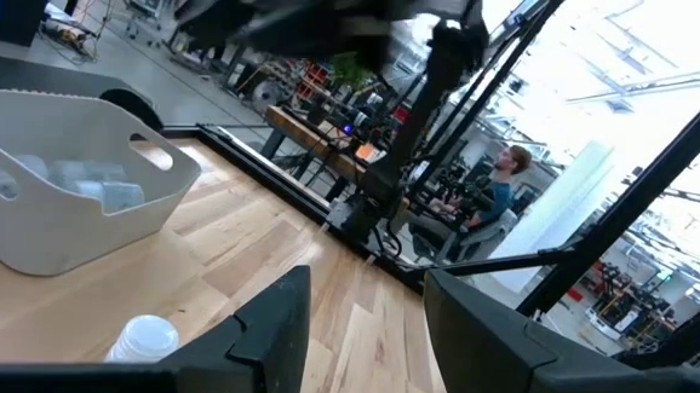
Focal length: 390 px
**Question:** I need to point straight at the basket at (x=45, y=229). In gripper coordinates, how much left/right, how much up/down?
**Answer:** Left: 21.2 cm and down: 4.1 cm

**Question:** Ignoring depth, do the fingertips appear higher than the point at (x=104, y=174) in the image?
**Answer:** No

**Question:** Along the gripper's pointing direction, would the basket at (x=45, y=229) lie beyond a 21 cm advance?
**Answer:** No

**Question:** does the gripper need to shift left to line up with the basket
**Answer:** Yes

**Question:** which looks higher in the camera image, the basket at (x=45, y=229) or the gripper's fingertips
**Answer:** The basket at (x=45, y=229)

